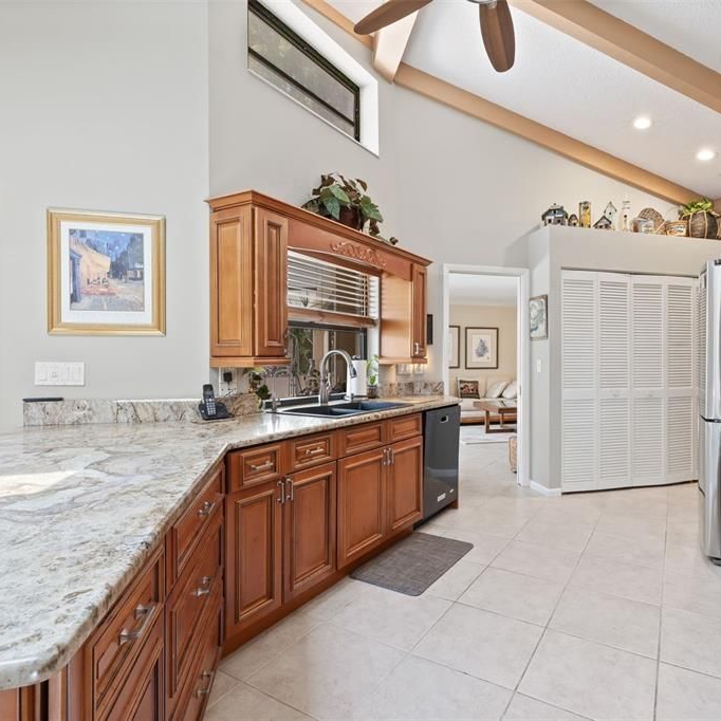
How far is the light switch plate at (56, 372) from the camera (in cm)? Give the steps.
Opposite edges: (33, 373), (85, 374)
Real size ≈ 25.7 cm
Apparent size = √((85 - 33)² + (374 - 373)²) = 52 px
Focal length ≈ 480 px
Depth = focal length · real size / apparent size = 480 · 25.7 / 52 = 237.2 cm
